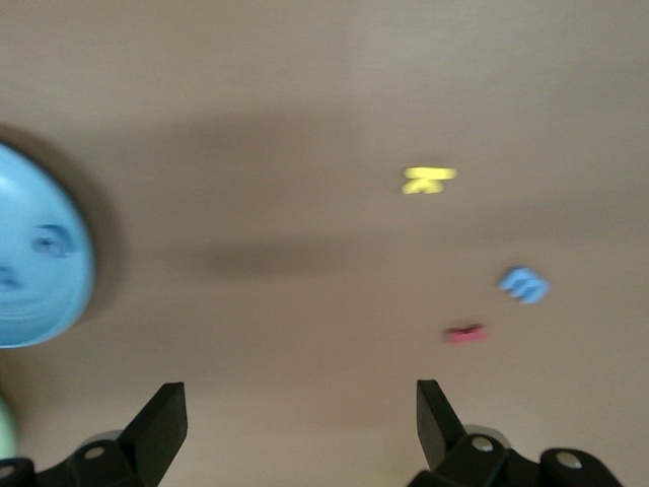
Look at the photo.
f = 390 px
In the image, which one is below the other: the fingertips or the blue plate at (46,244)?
the fingertips
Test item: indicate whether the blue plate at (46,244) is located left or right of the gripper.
left
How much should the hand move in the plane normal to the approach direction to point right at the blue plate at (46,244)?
23.5 cm left, then 4.0 cm up
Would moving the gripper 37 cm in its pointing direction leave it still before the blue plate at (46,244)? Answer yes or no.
no
